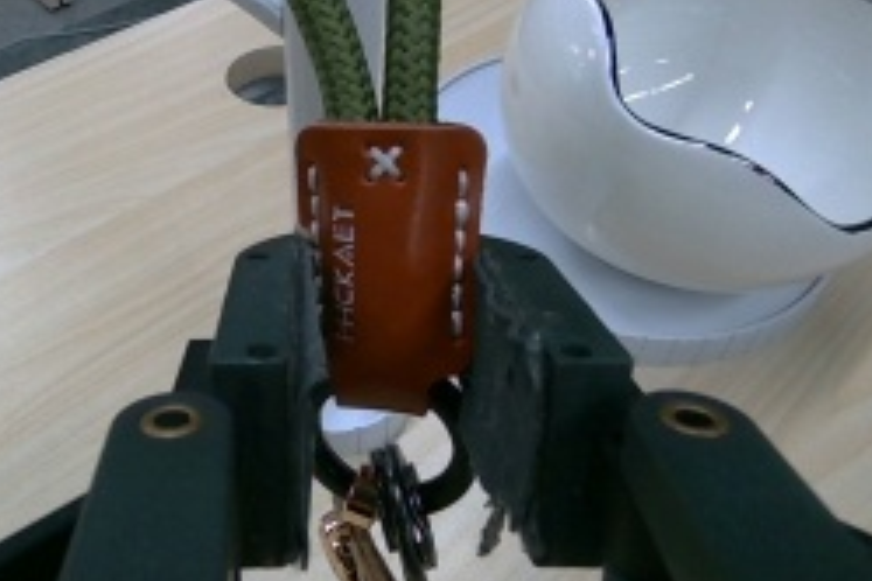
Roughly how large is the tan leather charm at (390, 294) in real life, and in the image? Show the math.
Real span ≈ 3.5 cm
Edge pixels: (390, 124), (390, 407)
Span in the image = 407 - 124 = 283 px
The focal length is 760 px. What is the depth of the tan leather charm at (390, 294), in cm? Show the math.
Depth = focal length · real span / span in the image = 760 · 3.5 / 283 = 9.4 cm
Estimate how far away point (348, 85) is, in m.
0.093
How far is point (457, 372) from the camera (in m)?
0.094
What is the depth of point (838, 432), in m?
0.248
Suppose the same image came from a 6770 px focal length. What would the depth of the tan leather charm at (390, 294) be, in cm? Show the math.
Depth = focal length · real span / span in the image = 6770 · 3.5 / 283 = 83.7 cm
